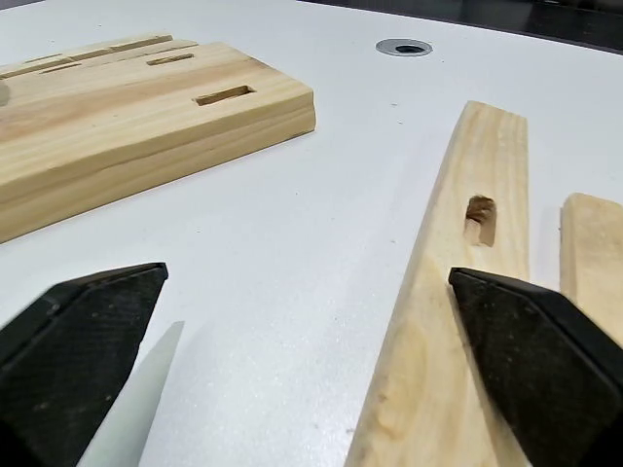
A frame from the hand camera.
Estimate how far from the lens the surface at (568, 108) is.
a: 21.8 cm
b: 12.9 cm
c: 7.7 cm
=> a
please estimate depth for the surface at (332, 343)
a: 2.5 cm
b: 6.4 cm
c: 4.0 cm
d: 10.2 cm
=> d
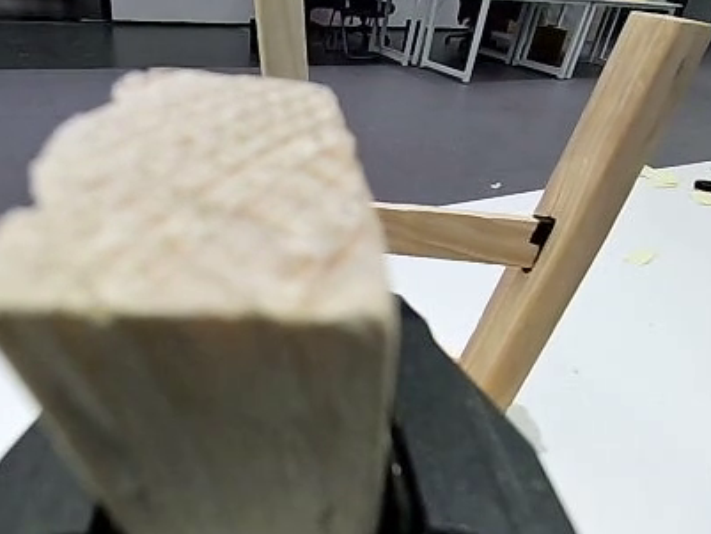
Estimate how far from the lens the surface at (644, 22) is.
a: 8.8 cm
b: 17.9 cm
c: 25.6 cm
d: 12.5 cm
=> b
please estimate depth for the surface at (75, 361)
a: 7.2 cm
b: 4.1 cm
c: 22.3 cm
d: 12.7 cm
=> b
